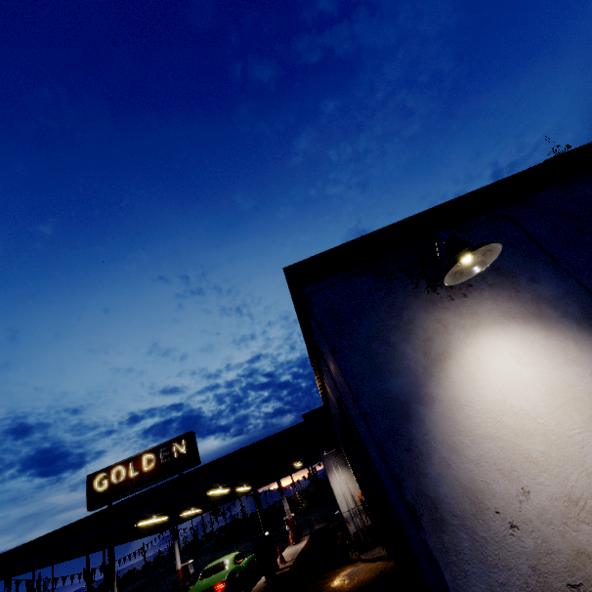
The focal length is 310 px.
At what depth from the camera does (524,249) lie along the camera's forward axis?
2.98 metres

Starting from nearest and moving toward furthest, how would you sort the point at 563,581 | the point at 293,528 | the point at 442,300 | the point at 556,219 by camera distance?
the point at 563,581 < the point at 442,300 < the point at 556,219 < the point at 293,528

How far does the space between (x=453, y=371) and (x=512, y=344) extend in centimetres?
54

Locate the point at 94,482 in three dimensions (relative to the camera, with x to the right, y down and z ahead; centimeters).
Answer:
(-958, 890, 1466)

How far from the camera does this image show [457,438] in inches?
89.5

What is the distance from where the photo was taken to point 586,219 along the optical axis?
3047 mm

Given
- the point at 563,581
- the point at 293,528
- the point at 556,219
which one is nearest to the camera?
the point at 563,581

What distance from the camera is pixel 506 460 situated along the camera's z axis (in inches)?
85.3

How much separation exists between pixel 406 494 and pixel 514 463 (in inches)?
30.3

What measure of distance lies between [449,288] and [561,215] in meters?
1.41

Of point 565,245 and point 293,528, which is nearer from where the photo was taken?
point 565,245

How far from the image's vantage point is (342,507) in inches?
441

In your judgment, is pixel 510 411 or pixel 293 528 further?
pixel 293 528

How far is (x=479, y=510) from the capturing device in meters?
2.05

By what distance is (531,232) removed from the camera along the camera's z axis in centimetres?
306

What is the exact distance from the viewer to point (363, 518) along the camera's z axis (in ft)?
35.9

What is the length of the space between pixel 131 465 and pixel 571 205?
1818cm

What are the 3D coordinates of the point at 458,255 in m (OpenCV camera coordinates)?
(1.19, -0.29, 2.30)

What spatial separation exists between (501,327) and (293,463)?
1910 cm

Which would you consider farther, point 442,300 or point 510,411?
point 442,300

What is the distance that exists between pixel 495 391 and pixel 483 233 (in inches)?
61.4

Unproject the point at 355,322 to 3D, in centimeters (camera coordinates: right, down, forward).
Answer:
(54, 25, 284)

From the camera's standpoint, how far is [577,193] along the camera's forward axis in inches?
126
